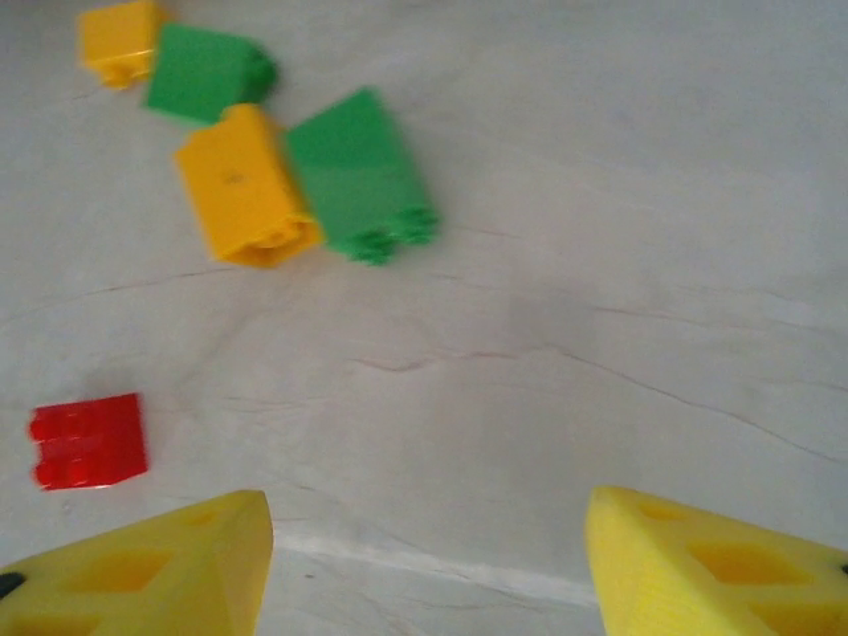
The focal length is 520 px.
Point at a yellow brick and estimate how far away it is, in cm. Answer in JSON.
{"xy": [248, 186], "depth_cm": 15.7}
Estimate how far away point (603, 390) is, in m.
0.162
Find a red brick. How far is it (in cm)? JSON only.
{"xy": [89, 441], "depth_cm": 18.6}
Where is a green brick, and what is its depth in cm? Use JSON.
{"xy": [358, 172], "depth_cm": 14.8}
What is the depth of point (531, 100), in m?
0.167
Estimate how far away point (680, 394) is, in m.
0.157
